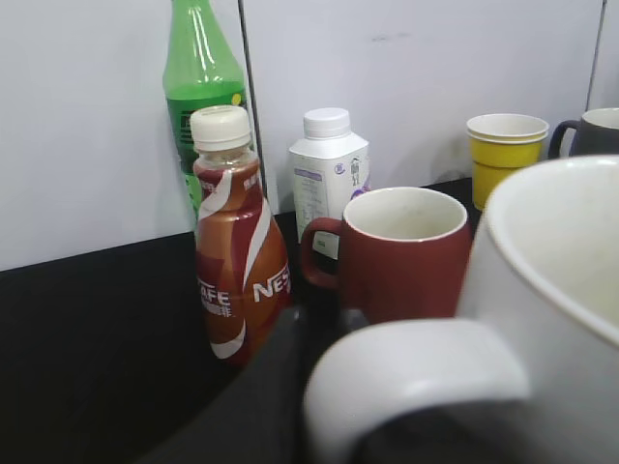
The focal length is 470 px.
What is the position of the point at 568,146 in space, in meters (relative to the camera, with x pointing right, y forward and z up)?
(0.301, 0.559, 0.081)

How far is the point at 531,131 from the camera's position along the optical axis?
0.47 m

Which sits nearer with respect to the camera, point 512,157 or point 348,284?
point 348,284

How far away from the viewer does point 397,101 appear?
1.655 ft

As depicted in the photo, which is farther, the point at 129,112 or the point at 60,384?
the point at 129,112

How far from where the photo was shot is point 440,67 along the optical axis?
0.51 meters

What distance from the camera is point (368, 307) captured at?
0.29 metres

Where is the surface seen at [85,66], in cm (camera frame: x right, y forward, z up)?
(-18.4, 39.4, 12.3)

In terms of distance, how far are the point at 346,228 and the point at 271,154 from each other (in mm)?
205

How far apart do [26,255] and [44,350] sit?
0.481ft

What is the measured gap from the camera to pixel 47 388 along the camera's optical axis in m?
0.29

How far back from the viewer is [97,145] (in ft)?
1.38

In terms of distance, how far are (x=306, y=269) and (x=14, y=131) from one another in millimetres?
267

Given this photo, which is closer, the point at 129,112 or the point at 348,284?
the point at 348,284

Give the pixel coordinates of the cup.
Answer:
(561,289)

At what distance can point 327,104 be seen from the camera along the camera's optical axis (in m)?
0.48

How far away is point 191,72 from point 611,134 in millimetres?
370

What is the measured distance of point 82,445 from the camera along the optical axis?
10.04 inches
